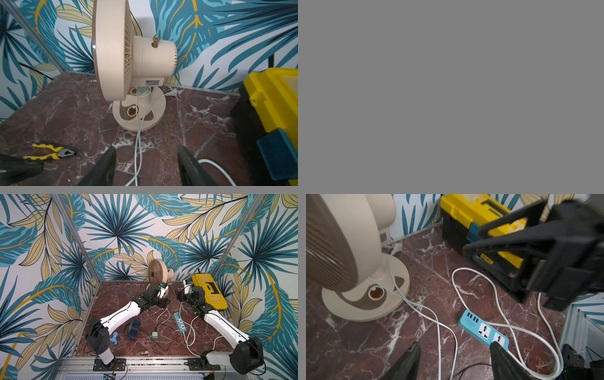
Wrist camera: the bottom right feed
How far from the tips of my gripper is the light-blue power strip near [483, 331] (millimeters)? The gap is 247 millimeters.
